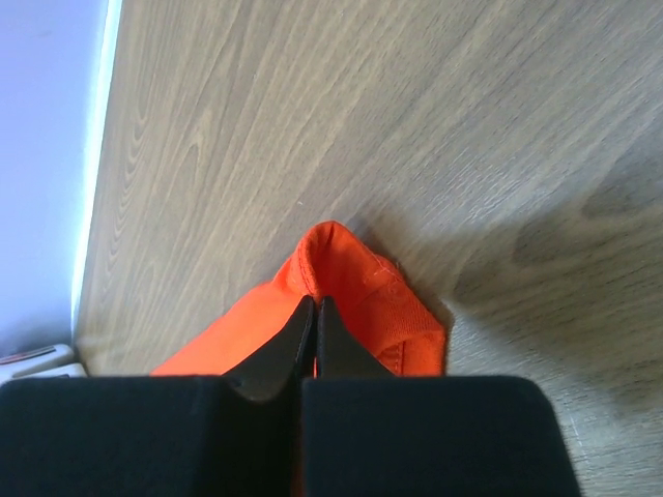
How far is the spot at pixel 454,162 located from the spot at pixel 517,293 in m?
My estimate is 0.045 m.
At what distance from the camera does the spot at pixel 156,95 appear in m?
Around 0.279 m.
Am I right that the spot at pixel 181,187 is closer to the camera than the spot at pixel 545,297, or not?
no
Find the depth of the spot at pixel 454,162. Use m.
About 0.130 m from the camera.
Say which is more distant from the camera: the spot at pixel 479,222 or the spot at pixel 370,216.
The spot at pixel 370,216 is the farther one.
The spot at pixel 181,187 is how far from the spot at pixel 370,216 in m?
Estimated: 0.171 m.
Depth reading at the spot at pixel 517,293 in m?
It's 0.124 m away.
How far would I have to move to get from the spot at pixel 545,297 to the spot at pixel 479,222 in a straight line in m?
Best guess: 0.030 m.
